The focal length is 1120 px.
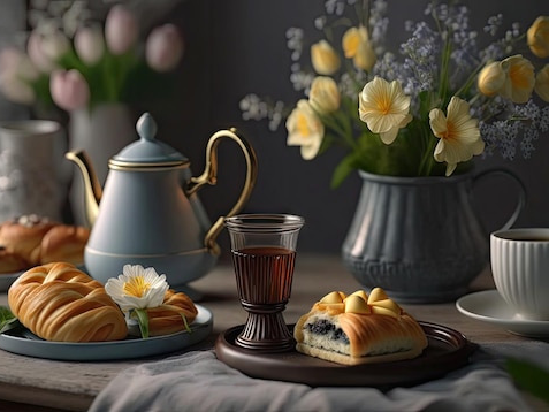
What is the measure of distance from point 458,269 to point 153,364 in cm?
54

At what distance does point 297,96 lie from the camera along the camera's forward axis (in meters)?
2.09

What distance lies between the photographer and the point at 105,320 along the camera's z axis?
4.37 ft

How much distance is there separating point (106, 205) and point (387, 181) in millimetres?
406

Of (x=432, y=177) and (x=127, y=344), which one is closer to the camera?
(x=127, y=344)

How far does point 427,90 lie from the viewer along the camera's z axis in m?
1.56

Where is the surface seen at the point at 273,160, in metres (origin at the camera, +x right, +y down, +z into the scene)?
(0.00, -0.09, 2.13)

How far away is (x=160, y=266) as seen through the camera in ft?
5.21

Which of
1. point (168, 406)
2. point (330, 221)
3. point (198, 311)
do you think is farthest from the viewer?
point (330, 221)

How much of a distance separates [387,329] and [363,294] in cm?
8

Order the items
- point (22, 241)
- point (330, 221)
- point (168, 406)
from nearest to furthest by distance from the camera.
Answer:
point (168, 406), point (22, 241), point (330, 221)

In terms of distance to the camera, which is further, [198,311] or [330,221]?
[330,221]

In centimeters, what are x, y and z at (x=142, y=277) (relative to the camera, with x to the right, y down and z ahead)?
(-16, 9, 139)

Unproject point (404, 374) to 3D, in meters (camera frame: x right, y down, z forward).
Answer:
(0.14, 0.18, 1.20)

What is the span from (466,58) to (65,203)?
0.98m

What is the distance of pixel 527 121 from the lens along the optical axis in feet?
5.04

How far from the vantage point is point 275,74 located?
6.92 feet

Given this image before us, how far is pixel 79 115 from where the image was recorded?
2096 mm

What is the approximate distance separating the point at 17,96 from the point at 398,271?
93cm

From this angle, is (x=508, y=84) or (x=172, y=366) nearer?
(x=172, y=366)

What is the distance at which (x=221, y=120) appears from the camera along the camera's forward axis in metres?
2.18

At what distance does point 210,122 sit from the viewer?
2.19 m

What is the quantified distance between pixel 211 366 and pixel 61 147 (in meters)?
0.98
